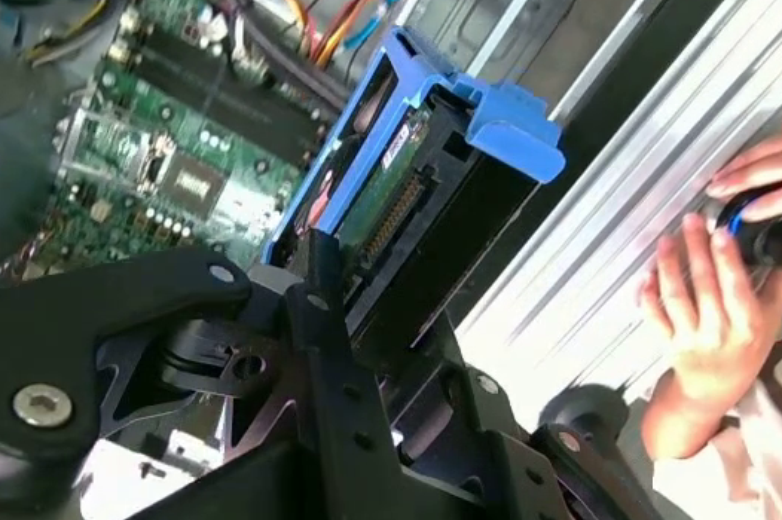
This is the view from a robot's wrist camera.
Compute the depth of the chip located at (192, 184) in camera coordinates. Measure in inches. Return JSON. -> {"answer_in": 17.0}
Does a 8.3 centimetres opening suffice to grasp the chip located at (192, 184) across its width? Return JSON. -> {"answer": true}
